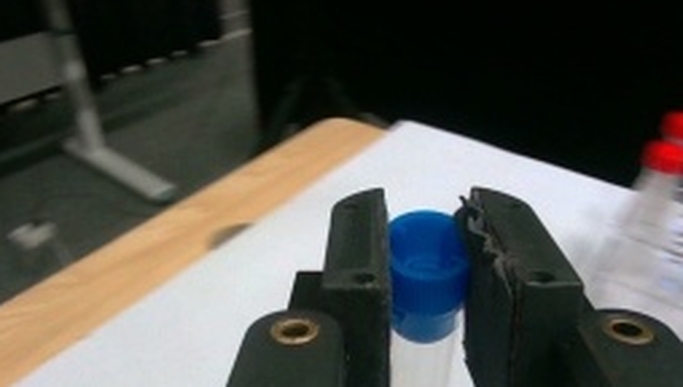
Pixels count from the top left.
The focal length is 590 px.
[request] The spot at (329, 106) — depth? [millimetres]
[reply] 1597 millimetres
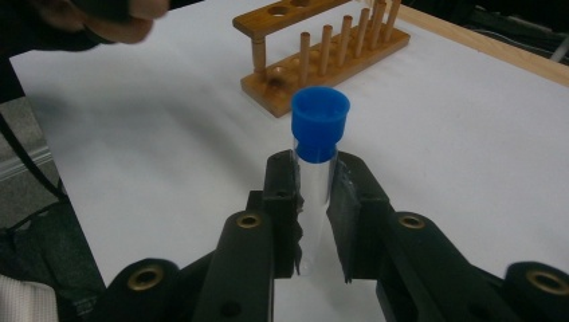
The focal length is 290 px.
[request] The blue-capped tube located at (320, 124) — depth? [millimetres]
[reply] 67 millimetres
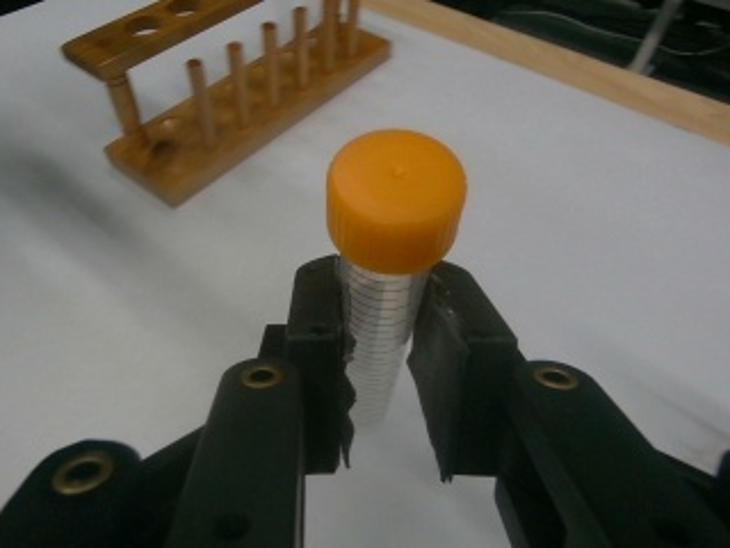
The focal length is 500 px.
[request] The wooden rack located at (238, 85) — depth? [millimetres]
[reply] 307 millimetres
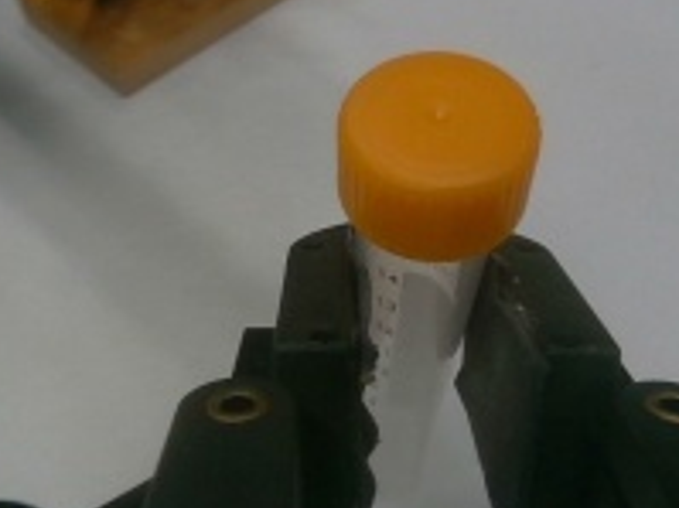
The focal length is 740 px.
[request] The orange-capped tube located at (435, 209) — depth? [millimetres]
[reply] 61 millimetres
